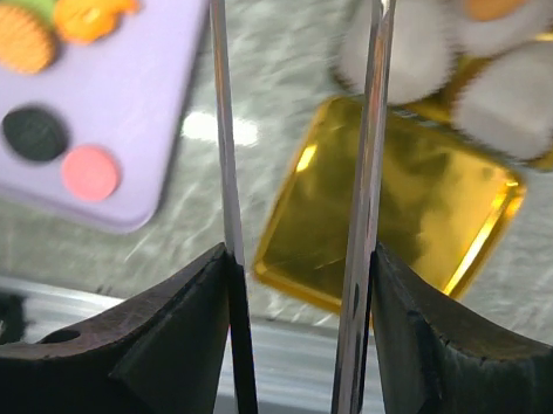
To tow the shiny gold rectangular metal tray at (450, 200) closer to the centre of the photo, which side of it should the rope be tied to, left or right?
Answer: Left.
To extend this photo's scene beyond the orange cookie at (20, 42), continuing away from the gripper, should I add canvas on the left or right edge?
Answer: Left.
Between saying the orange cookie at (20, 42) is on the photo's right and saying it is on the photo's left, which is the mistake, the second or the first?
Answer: The first.
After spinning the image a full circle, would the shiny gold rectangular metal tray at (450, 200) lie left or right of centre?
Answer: Right.
